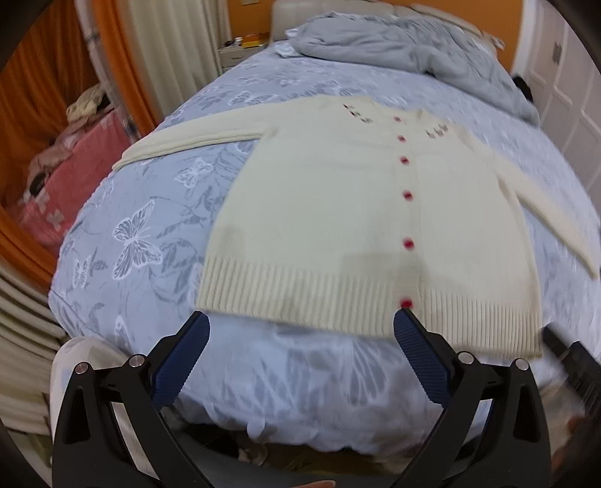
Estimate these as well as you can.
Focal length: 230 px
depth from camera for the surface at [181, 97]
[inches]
That's 46.6 inches.
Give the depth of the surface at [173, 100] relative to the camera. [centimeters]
About 112.9 centimeters.
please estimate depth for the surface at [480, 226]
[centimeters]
Maybe 26.4 centimeters.
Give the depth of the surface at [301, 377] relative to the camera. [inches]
The surface at [301, 377] sits about 7.6 inches away.
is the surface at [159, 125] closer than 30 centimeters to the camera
No
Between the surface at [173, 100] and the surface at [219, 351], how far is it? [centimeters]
approx 158.0 centimeters
